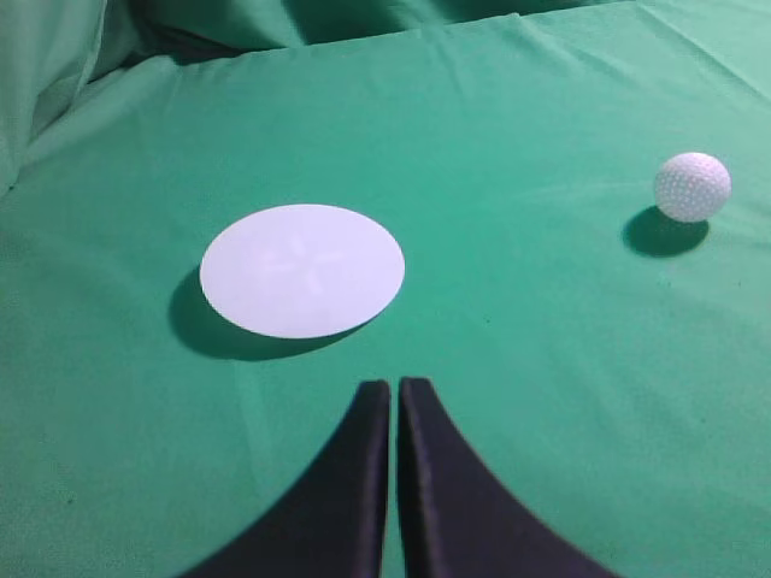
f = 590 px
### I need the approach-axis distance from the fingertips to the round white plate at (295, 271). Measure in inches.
8.7 inches

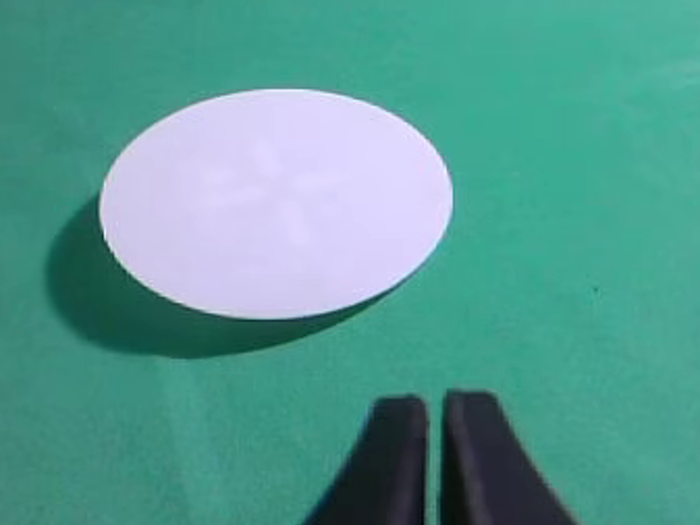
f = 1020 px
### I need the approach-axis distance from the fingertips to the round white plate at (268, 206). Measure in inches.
8.7 inches

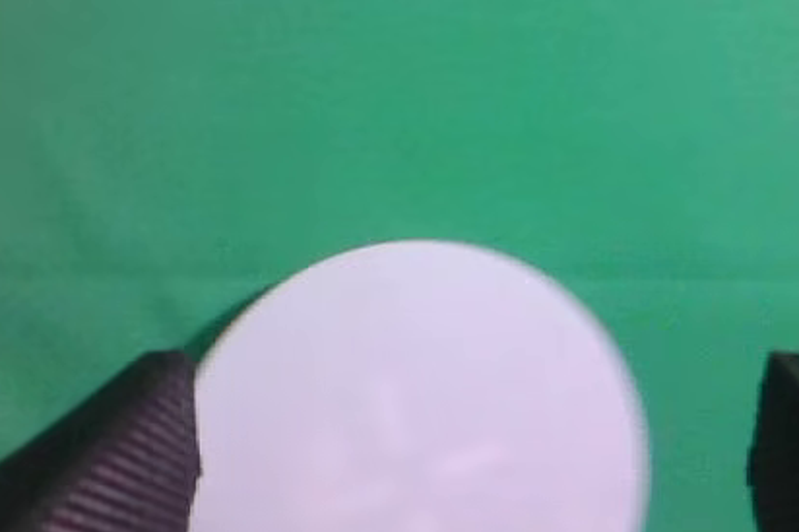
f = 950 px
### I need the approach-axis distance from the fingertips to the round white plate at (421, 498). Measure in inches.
3.8 inches

